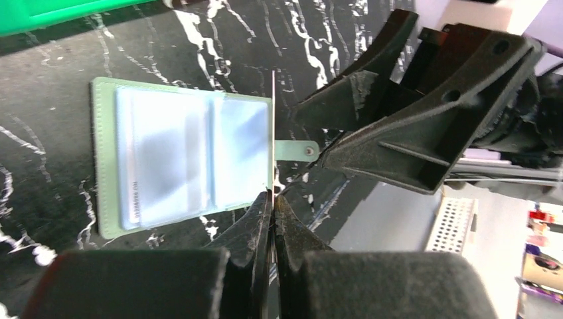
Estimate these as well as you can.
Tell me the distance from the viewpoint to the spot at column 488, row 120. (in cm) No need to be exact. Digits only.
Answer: 16
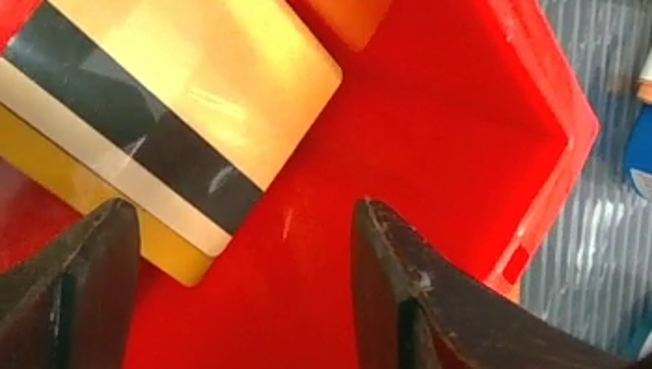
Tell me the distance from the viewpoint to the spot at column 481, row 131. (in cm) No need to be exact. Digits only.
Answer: 17
